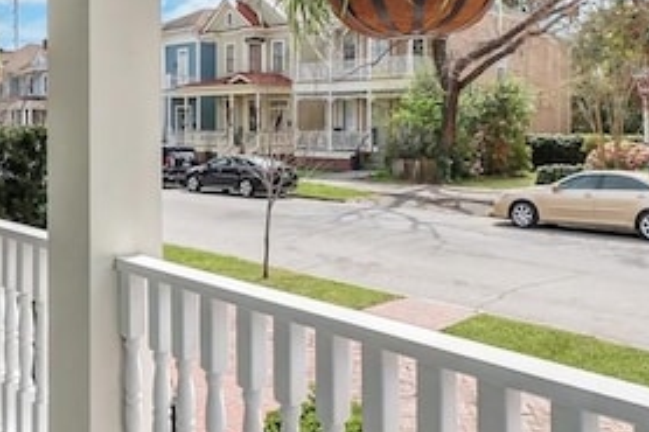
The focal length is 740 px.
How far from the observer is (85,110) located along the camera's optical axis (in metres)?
1.62

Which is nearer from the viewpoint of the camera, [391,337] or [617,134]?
[391,337]

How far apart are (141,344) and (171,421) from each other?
229 mm

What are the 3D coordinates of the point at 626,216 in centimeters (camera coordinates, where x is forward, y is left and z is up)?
(169, -66, 1)

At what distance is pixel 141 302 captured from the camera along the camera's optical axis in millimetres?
1672

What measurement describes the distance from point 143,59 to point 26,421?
122 centimetres

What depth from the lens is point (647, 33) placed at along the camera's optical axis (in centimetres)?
151

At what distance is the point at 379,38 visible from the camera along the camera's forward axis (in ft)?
4.46

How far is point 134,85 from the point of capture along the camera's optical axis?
1667 millimetres

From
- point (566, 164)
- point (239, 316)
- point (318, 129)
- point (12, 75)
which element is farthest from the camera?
point (12, 75)

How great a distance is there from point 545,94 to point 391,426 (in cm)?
83

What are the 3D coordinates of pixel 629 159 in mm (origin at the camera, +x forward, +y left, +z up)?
(1604, -634, 125)

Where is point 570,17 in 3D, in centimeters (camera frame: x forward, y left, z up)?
(157, -52, 42)

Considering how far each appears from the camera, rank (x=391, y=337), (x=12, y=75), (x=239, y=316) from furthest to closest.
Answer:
(x=12, y=75) → (x=239, y=316) → (x=391, y=337)

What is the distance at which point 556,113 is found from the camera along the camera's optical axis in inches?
66.9

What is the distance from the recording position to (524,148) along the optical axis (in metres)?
1.77

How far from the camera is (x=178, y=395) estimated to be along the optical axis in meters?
1.65

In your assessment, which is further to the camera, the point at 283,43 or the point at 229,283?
the point at 283,43

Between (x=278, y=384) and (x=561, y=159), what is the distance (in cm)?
84

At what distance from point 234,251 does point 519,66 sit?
96cm

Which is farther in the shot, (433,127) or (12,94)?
(12,94)

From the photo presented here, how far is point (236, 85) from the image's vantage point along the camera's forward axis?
7.87 feet

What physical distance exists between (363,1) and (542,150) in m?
0.73
